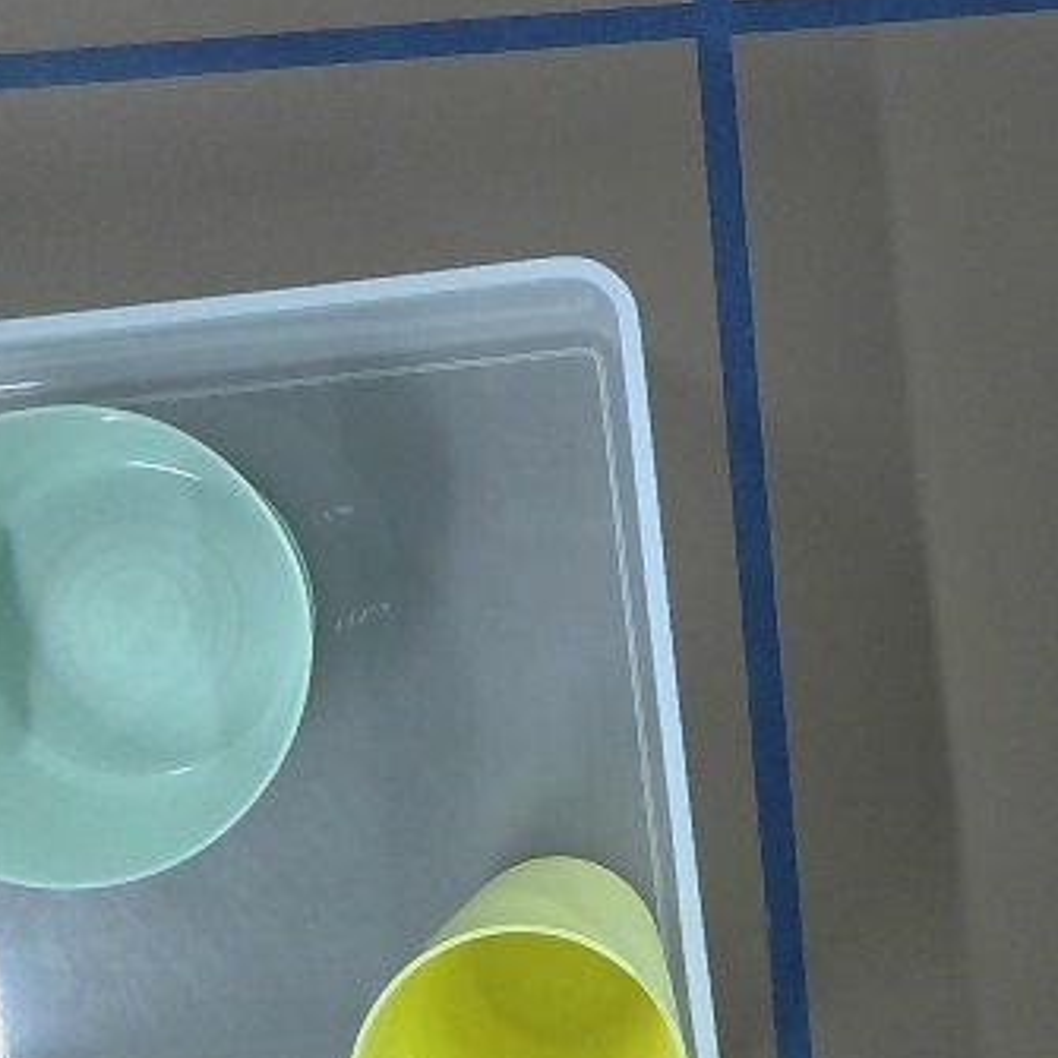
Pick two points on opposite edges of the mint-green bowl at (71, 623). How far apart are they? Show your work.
Actual size ≈ 12.3 cm
Opposite edges: (71, 405), (71, 885)
Size in pixels = 885 - 405 = 480 px
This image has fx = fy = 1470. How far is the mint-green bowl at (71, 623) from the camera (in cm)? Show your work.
Depth = focal length * actual size / size in pixels = 1470 * 12.3 / 480 = 37.7 cm
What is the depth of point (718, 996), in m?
0.41
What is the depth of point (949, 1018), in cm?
41.1
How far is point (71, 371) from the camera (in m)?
0.39
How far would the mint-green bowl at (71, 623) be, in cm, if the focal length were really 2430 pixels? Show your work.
Depth = focal length * actual size / size in pixels = 2430 * 12.3 / 480 = 62.3 cm
